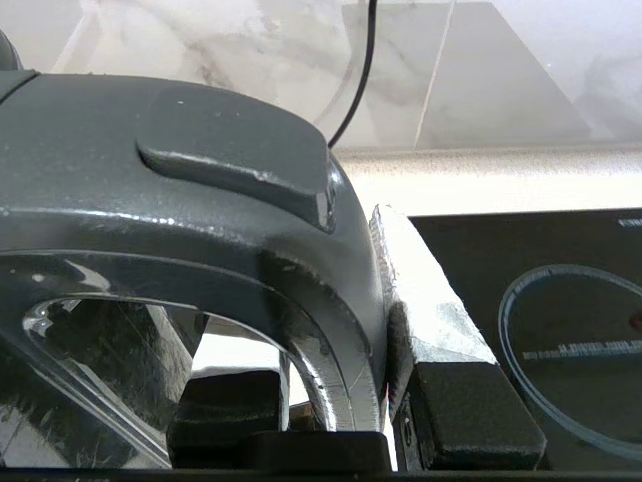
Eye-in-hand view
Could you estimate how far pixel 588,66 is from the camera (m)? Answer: It's about 0.472 m away.
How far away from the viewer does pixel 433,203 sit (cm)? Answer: It's roughly 53.6 cm from the lens.
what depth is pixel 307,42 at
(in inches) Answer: Roughly 16.3 in from the viewpoint.
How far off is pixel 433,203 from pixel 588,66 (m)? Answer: approx 0.207 m
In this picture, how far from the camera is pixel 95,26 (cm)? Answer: Close to 37.6 cm.
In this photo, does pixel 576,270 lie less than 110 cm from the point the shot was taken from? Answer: Yes.
